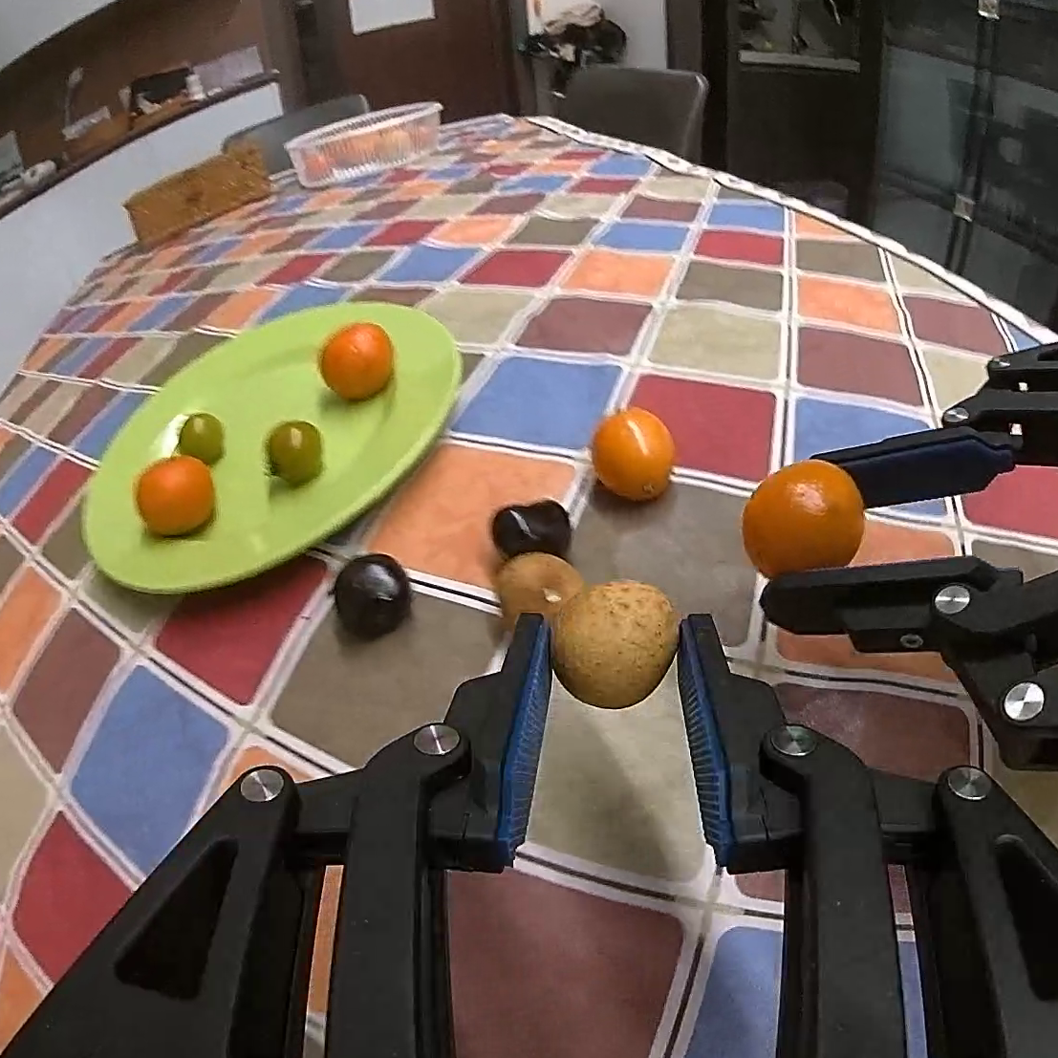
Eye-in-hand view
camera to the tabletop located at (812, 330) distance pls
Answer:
31.7 centimeters
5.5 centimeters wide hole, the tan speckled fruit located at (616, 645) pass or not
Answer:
Yes
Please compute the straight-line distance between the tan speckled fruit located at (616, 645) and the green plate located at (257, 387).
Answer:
29.1 centimeters
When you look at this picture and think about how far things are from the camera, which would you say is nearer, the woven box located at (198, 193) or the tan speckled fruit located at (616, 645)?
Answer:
The tan speckled fruit
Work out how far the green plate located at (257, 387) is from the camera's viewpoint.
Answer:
29.6 centimeters
